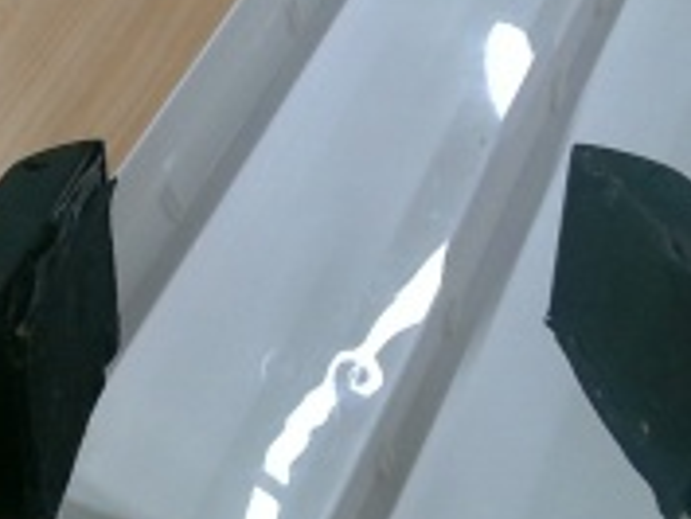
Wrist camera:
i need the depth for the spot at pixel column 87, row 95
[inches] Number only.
16.3
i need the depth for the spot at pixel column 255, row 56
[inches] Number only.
9.9
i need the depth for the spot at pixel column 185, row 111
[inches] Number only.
9.1
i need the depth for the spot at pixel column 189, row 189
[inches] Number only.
9.4
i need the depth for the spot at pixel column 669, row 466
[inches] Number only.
3.4
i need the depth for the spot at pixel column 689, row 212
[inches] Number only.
3.6
